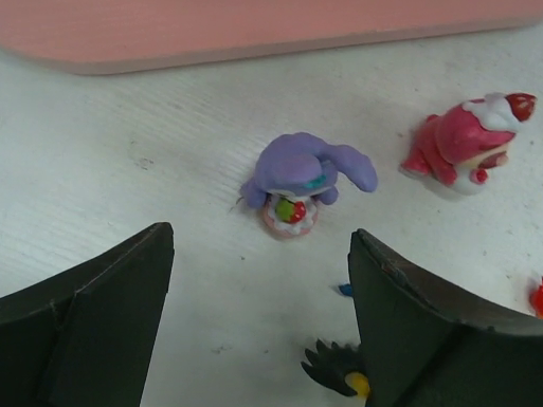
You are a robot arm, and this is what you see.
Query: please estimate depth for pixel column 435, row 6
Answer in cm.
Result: 20.9 cm.
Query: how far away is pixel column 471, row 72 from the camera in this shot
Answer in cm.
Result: 24.1 cm.
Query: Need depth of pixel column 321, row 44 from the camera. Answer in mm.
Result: 210 mm.
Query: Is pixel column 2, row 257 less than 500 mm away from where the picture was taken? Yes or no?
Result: Yes.
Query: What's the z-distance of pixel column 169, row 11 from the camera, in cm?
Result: 19.1 cm.
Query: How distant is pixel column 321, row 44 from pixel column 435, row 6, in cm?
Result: 6.3 cm.
